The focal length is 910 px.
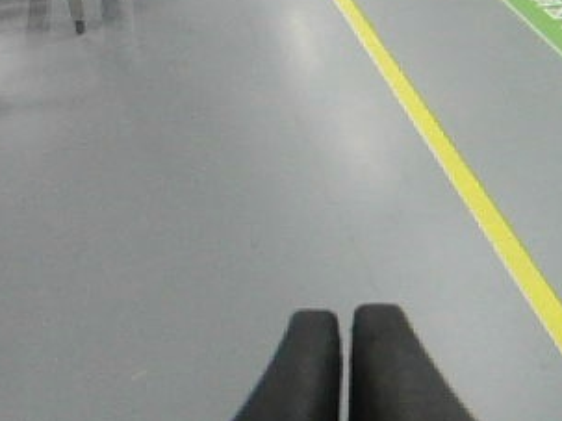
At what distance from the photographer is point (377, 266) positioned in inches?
67.11

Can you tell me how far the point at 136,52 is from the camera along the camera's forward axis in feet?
8.389

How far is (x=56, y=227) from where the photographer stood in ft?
6.158

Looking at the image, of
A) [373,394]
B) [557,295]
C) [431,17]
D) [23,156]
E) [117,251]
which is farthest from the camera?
[431,17]

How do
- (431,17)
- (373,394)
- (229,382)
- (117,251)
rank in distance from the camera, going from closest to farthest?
(373,394), (229,382), (117,251), (431,17)

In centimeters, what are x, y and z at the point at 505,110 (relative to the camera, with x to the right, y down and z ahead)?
(54.5, -24.2, 218.0)

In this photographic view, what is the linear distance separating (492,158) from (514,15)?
85.0 cm

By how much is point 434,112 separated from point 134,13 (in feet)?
3.556

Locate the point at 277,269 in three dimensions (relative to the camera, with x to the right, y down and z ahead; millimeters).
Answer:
(-6, 110, 1719)

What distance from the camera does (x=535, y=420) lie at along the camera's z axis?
54.28 inches

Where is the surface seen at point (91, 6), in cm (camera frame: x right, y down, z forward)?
(-58.9, -63.9, 287.5)

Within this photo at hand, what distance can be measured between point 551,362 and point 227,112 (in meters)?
1.071

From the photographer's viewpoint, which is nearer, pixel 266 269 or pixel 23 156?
pixel 266 269

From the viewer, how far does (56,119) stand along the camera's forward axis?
2.264 meters

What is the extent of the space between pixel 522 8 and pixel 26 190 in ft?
5.129

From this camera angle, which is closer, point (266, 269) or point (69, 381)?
point (69, 381)

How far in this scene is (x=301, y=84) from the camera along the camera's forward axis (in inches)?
92.44

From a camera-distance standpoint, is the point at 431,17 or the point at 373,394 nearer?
the point at 373,394

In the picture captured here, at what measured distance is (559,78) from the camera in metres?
2.313

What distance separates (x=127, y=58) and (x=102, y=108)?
29.1cm

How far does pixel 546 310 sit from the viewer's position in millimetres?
1576

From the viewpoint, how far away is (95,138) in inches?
85.47

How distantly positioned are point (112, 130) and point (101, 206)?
1.068 feet
